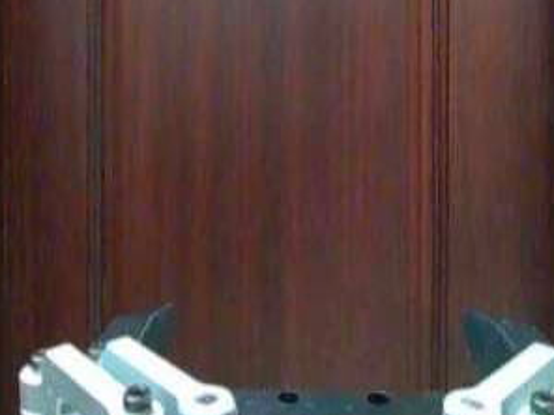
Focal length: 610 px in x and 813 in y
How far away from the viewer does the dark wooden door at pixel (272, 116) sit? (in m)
About 0.762 meters.
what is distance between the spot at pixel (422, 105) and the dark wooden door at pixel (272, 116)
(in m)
About 0.184 meters.
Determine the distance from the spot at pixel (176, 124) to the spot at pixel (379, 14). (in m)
About 0.276 meters.
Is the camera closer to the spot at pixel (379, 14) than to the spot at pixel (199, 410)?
No.
